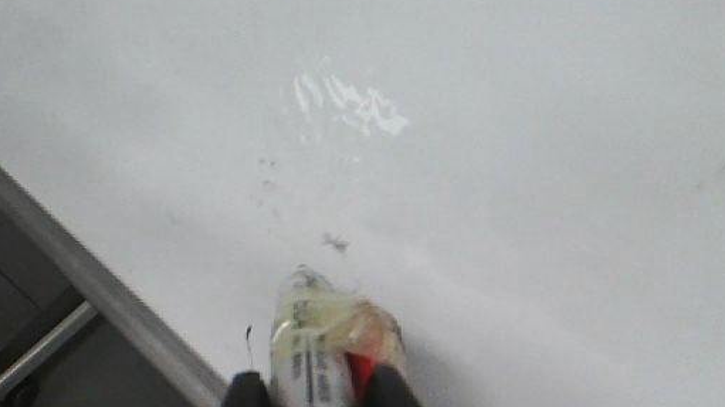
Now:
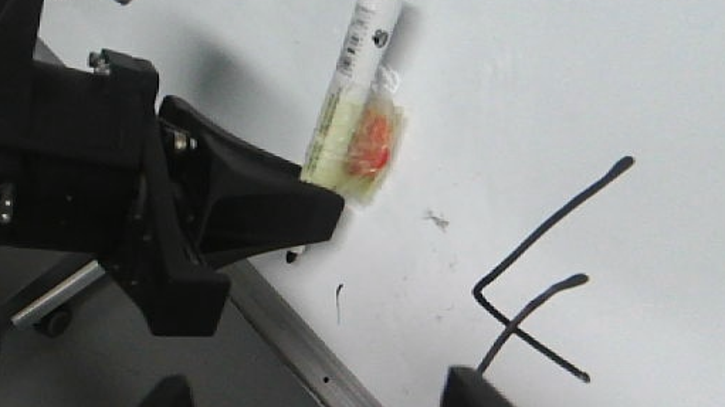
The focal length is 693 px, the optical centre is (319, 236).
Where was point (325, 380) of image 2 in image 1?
out of view
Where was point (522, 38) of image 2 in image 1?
[393, 43]
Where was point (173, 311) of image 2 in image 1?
moved
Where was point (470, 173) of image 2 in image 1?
[362, 191]
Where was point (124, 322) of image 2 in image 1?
[93, 388]
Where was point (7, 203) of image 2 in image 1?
moved
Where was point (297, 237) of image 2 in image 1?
moved
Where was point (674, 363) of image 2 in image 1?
[591, 369]
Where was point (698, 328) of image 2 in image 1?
[609, 327]
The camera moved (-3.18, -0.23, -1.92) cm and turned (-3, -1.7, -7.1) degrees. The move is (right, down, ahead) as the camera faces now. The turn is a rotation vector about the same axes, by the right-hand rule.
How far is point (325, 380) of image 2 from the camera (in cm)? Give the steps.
In image 1: out of view, so can't triangulate
Depth ≈ 30.5 cm
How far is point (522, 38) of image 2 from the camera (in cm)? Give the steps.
In image 1: (393, 43)
Lens distortion: small
Corrected for the turn = (393, 43) rotated by (3, 1.7, 7.1) degrees = (441, 15)
Disparity in x = 441 - 522 = -81 px
Pixels from centre = 441 - 319 = 122 px
Depth = (focal length · move right - pixels from centre · move ahead) / disparity = (693 · (-3.18) - 122 · (-1.92)) / (-81) = (-2203.74 - (-234.24)) / (-81) = -1969.5 / (-81) = 24.3 cm
